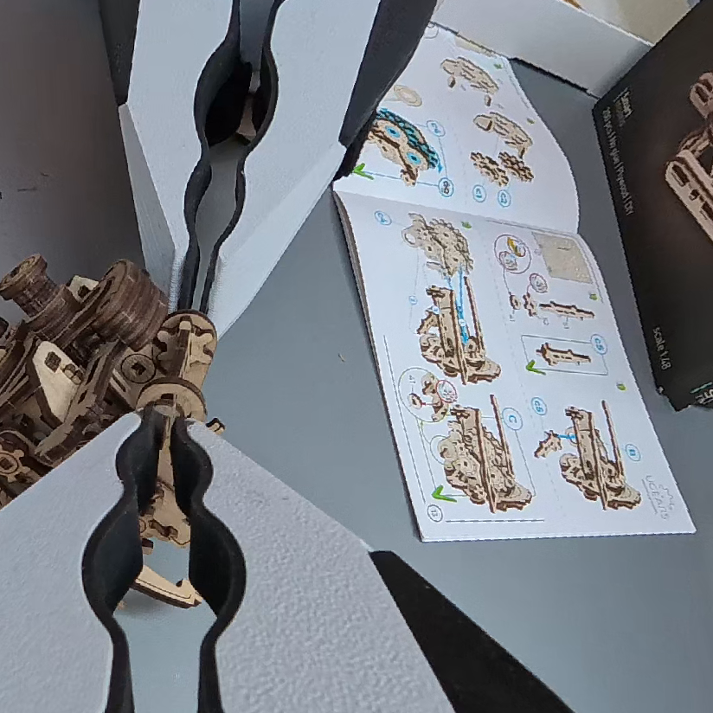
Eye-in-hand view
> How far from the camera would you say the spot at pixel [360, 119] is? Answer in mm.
Somewhere near 199 millimetres.
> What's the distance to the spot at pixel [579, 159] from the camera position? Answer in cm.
It's 43.7 centimetres away.
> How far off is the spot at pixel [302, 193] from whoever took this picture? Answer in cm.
The camera is 19.5 centimetres from the spot at pixel [302, 193].
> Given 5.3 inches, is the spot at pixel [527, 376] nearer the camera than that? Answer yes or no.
no
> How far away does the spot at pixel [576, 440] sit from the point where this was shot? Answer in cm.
It's roughly 31.8 centimetres from the lens.
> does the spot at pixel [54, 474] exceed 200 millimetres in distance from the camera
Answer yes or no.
no
